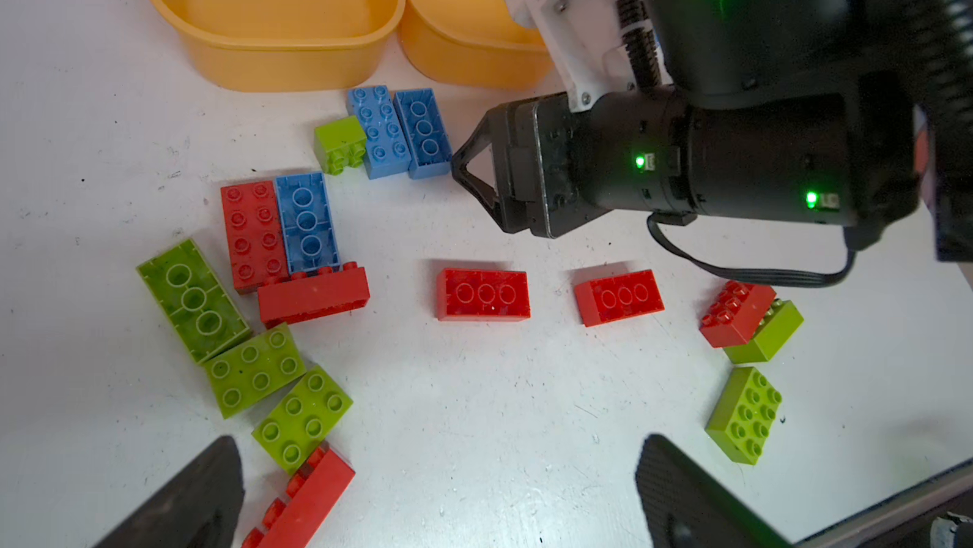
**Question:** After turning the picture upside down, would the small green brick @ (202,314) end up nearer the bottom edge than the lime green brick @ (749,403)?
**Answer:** Yes

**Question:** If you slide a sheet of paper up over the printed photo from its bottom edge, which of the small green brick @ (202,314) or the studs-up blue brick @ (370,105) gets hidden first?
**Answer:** The small green brick

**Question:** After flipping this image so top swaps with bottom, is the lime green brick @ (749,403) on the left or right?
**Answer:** Right

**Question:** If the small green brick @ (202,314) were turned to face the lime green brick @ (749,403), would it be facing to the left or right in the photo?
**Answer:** Right

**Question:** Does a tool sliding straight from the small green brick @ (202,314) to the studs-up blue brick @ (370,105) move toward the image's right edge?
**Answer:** Yes

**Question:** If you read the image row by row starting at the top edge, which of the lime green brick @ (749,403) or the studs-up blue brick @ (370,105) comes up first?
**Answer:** The studs-up blue brick

